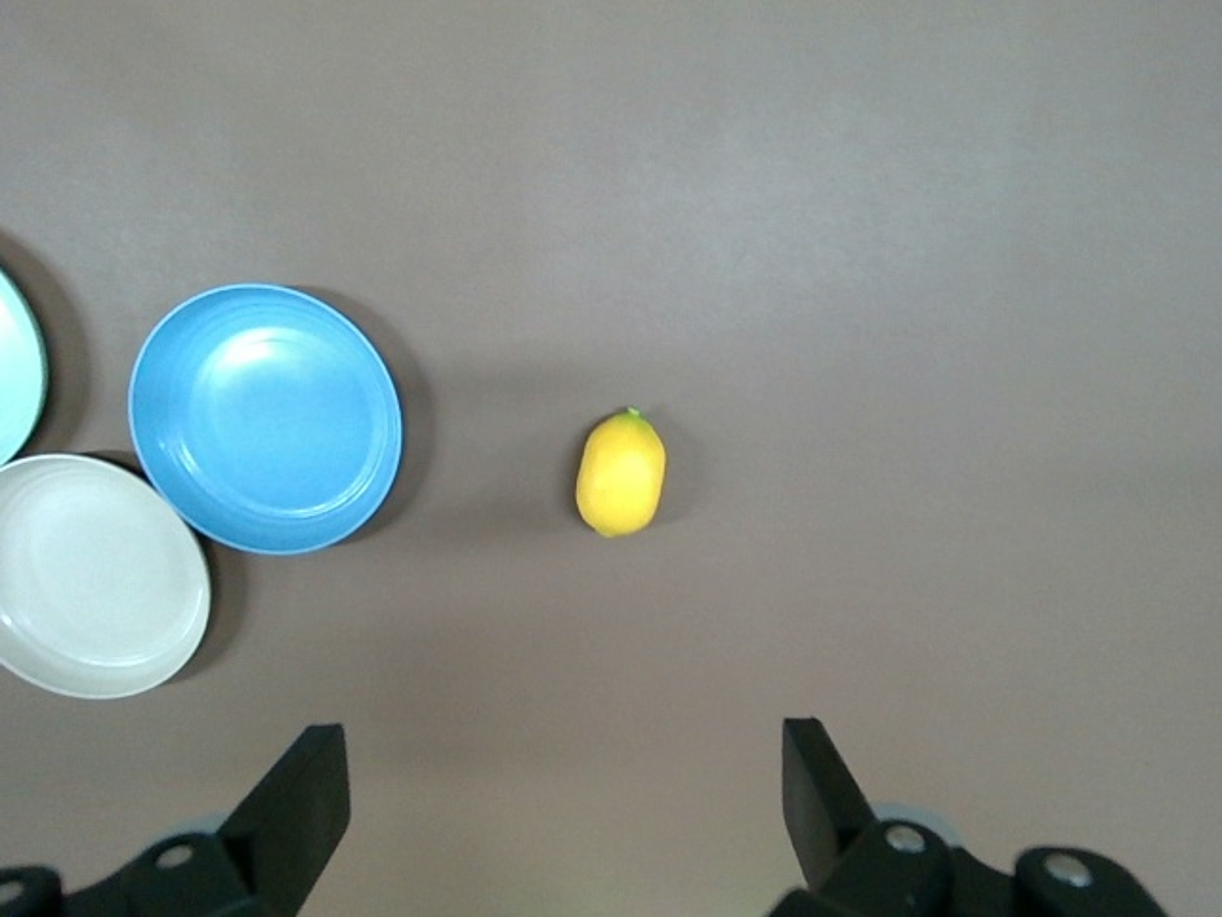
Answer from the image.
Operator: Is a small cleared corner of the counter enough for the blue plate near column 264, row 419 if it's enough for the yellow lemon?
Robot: no
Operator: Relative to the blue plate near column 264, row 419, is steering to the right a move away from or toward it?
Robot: away from
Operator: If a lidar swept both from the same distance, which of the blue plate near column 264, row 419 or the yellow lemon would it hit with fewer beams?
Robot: the yellow lemon
